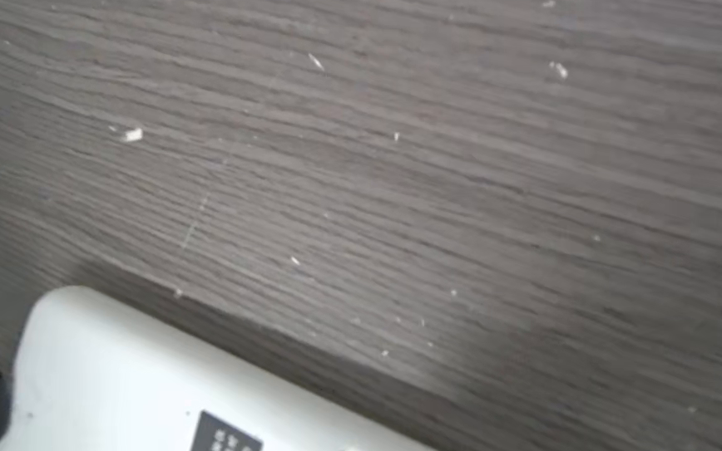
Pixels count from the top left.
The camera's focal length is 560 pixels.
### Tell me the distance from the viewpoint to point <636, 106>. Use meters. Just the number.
0.119

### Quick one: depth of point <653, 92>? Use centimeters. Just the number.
11.8

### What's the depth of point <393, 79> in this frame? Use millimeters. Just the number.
139

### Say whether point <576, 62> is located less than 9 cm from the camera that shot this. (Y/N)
N.

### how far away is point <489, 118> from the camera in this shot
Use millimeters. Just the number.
130

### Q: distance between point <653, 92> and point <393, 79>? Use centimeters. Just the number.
5.9

